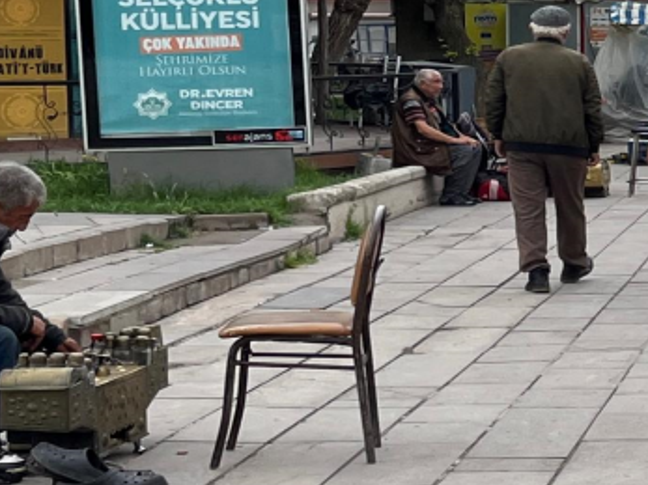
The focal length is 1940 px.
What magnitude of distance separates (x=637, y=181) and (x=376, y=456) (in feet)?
44.7

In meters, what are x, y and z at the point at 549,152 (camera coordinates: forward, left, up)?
(11.47, -1.32, 0.53)

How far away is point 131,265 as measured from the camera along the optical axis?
11953 millimetres

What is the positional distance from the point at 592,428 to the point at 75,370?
6.59 ft

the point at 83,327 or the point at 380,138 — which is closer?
the point at 83,327

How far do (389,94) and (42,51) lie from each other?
13.3ft

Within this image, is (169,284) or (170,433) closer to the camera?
(170,433)

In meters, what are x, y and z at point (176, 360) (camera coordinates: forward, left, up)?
(9.45, 0.72, -0.58)

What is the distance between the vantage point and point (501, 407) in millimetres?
7944

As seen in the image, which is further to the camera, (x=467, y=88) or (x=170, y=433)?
(x=467, y=88)

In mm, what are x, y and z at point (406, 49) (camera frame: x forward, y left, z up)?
(34677, -1460, 3439)

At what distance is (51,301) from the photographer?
9963 millimetres

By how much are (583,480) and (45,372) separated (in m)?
1.88

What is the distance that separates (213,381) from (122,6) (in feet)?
20.6

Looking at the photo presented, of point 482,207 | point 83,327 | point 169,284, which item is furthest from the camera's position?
point 482,207

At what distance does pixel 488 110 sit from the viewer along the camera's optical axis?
11.6m

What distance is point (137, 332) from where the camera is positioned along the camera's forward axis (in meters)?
7.46

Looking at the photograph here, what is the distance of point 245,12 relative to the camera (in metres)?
14.6

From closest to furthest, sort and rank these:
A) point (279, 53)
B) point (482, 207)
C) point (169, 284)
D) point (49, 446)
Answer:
1. point (49, 446)
2. point (169, 284)
3. point (279, 53)
4. point (482, 207)

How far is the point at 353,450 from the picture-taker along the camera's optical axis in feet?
23.6

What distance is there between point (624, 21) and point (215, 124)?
14.2 metres

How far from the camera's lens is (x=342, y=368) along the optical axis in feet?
22.3

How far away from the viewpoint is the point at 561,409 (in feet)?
25.7
